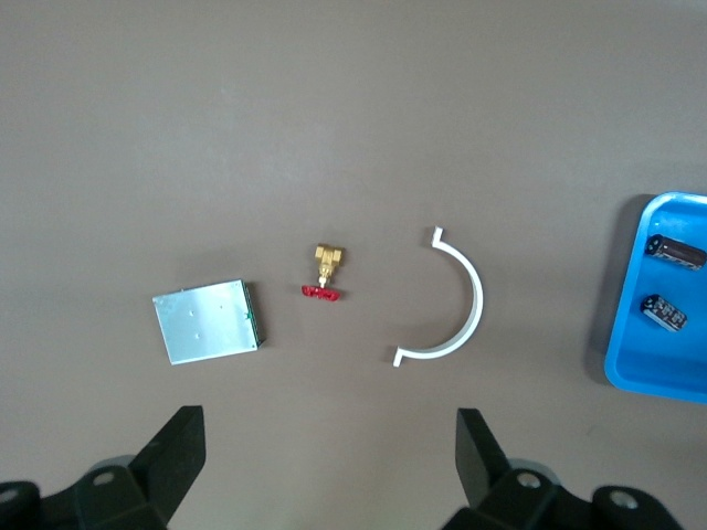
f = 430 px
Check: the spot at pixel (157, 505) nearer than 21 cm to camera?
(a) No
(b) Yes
b
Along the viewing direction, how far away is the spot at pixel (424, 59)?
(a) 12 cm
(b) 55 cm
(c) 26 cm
b
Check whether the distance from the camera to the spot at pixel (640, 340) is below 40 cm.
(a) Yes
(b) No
b
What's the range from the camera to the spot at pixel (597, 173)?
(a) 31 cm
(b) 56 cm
b
